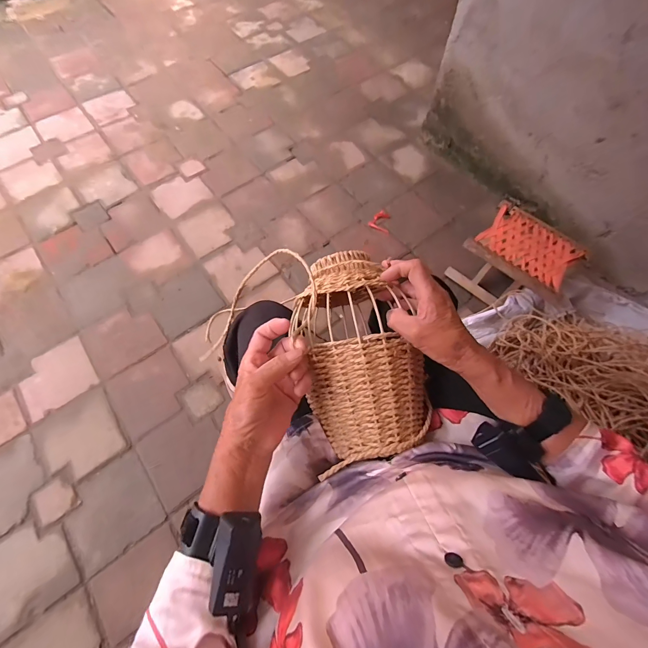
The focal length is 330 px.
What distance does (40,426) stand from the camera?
87.3 centimetres

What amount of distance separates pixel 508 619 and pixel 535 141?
4.195ft

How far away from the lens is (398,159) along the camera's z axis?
132.8 centimetres

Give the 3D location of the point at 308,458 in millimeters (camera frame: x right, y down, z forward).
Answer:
(-19, 159, 383)

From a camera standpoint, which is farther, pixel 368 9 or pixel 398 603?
pixel 368 9

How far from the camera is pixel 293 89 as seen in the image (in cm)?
147.5

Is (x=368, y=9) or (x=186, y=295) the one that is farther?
(x=368, y=9)

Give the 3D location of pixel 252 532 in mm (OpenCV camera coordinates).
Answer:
(-60, 176, 274)

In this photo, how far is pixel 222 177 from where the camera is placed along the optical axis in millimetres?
1268

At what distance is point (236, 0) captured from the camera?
1801mm

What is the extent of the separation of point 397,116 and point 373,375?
1.47 metres

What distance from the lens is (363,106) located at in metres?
1.46

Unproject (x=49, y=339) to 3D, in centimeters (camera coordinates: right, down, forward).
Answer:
(-83.6, 4.6, 99.2)

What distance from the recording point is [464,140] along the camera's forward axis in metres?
1.24

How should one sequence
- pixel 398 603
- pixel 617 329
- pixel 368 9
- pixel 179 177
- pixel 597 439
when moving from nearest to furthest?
pixel 398 603 → pixel 597 439 → pixel 617 329 → pixel 179 177 → pixel 368 9

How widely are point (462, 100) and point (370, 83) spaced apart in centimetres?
55.2

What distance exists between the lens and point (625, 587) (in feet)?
0.61

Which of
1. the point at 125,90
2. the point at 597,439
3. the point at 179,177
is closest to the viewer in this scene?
the point at 597,439

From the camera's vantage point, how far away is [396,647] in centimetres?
17.4

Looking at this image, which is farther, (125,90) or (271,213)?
(125,90)

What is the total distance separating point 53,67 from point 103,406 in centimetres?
169.3

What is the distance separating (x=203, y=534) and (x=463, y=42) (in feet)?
4.62

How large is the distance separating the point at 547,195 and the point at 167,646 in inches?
56.17
